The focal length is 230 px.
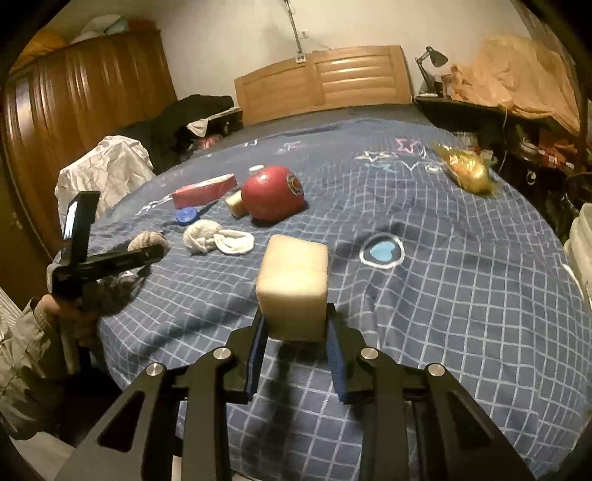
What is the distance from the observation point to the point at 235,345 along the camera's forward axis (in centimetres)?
8.4

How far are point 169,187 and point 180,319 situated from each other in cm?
70.9

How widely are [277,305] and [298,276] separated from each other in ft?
0.05

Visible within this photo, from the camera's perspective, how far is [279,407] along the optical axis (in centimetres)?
10.3

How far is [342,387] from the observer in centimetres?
6.4

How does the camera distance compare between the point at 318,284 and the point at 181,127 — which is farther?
the point at 181,127

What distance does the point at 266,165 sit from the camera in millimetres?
545

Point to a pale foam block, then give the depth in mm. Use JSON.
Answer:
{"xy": [294, 289], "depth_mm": 101}

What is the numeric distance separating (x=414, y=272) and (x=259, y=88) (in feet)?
7.04

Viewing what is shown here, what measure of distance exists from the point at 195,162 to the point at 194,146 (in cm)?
81.1

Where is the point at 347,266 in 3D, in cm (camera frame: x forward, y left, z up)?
(16.7, -3.8, -1.0)

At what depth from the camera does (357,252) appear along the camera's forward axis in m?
0.17

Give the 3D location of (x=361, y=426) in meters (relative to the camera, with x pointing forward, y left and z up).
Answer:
(0.083, -0.032, -0.085)

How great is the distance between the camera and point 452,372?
0.09 m

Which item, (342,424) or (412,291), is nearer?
(342,424)

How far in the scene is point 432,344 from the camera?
10.6cm

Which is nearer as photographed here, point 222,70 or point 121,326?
point 121,326

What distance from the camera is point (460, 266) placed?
0.13 m
